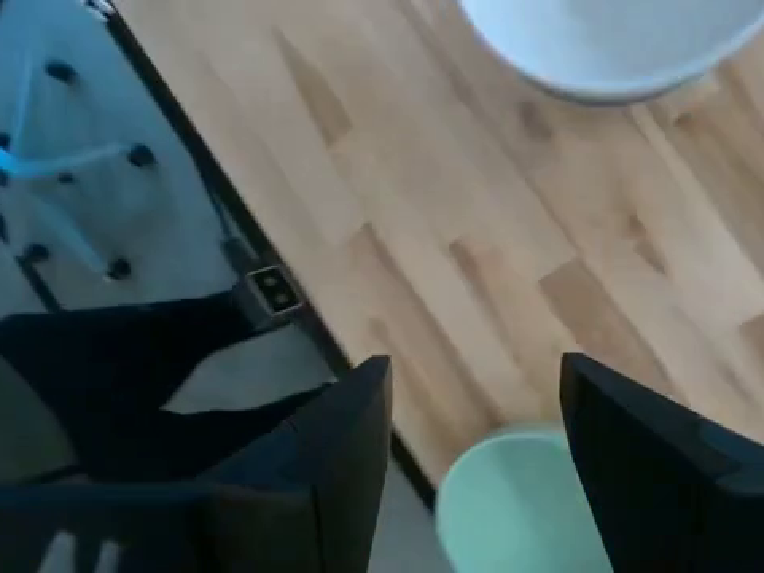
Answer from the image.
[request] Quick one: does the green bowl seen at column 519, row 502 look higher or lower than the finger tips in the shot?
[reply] Lower
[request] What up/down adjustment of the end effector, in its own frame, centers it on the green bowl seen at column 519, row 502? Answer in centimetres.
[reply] Down by 26.9 cm
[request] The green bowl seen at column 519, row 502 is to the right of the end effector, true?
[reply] Yes
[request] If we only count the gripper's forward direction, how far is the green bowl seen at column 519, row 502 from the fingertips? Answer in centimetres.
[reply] 25.1 cm
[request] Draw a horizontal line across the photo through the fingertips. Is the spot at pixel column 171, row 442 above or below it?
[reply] Below
